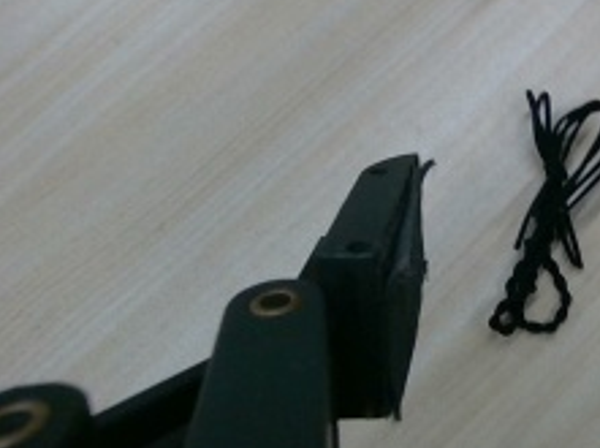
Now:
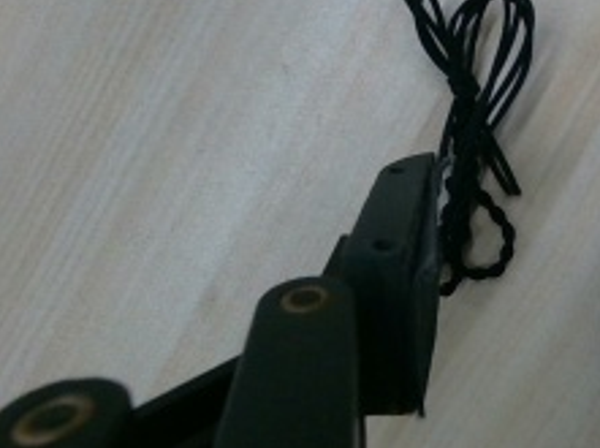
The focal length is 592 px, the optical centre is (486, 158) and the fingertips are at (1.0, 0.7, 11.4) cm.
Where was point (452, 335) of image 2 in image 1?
[496, 380]
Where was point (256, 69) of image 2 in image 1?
[397, 125]
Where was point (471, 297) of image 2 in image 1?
[522, 348]
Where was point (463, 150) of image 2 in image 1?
[544, 222]
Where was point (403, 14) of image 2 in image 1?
[518, 113]
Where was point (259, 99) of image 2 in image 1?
[393, 146]
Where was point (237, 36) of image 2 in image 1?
[390, 99]
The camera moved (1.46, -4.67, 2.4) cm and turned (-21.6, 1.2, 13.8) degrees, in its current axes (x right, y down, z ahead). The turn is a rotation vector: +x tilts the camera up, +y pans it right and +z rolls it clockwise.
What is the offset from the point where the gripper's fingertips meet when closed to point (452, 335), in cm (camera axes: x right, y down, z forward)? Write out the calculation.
Match in image 1: (496, 380)
Lens distortion: small
With the camera's turn undone = (496, 380) rotated by (21.6, -1.2, -13.8) degrees = (507, 143)
Parallax in y = 143 - 335 = -192 px
Pixels from centre = 143 - 158 = -15 px
Depth = (focal length * move down - pixels from centre * move ahead) / parallax = (592 * (-4.67) - (-15) * 2.4) / (-192) = (-2764.64 - (-36)) / (-192) = -2728.64 / (-192) = 14.2 cm
Right of the camera = (x - centre x) * depth / focal length = (452 - 486) * 14.2 / 592 = -0.8 cm
Down from the camera = (y - centre y) * depth / focal length = (335 - 158) * 14.2 / 592 = 4.2 cm
Offset = (right, down, depth) - fingertips = (-0.8, 4.2, 14.2) - (1.0, 0.7, 11.4) = (-1.8, 3.5, 2.8) cm
Would the fingertips close on that exact spot? no
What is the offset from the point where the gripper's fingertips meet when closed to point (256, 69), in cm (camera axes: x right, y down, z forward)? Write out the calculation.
Match in image 1: (397, 125)
Lens distortion: small
With the camera's turn undone = (397, 125) rotated by (21.6, -1.2, -13.8) degrees = (341, -86)
Parallax in y = -86 - 69 = -155 px
Pixels from centre = -86 - 158 = -244 px
Depth = (focal length * move down - pixels from centre * move ahead) / parallax = (592 * (-4.67) - (-244) * 2.4) / (-155) = (-2764.64 - (-585.6)) / (-155) = -2179.04 / (-155) = 14.1 cm
Right of the camera = (x - centre x) * depth / focal length = (256 - 486) * 14.1 / 592 = -5.5 cm
Down from the camera = (y - centre y) * depth / focal length = (69 - 158) * 14.1 / 592 = -2.1 cm
Offset = (right, down, depth) - fingertips = (-5.5, -2.1, 14.1) - (1.0, 0.7, 11.4) = (-6.5, -2.8, 2.7) cm
Would the fingertips close on that exact spot? no
